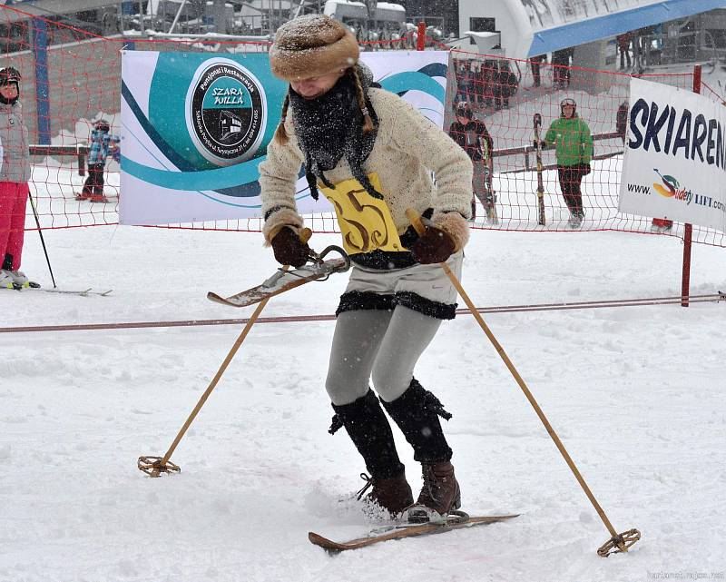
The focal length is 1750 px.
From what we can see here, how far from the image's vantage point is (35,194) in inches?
1049

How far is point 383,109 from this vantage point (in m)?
6.07

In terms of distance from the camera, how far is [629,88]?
48.4 feet

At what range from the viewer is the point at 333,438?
8.65 meters

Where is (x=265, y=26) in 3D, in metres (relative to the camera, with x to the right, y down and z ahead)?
(-2.69, -7.29, 48.31)

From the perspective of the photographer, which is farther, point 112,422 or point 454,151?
point 112,422

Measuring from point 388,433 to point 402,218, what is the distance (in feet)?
2.93

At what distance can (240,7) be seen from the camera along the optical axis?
167ft

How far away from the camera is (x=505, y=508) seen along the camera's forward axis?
7.04 metres

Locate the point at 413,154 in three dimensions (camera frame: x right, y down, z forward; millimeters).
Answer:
(177, -477, 6133)

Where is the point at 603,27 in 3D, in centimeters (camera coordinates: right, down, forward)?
(753, -825, 5484)

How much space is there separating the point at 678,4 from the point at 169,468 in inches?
2012

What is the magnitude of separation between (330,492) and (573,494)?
100 cm

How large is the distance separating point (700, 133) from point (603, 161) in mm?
8901

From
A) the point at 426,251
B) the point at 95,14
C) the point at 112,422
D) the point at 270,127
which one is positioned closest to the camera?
the point at 426,251

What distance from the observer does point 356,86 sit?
6.03 m

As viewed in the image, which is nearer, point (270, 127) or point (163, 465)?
point (163, 465)

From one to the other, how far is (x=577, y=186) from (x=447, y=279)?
1809cm

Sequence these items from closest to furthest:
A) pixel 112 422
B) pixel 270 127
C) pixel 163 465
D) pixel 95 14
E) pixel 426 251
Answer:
pixel 426 251 < pixel 163 465 < pixel 112 422 < pixel 270 127 < pixel 95 14

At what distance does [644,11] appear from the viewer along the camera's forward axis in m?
55.6

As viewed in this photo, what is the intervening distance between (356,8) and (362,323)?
42519 mm

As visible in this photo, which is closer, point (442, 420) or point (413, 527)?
point (413, 527)

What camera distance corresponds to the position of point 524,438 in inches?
346
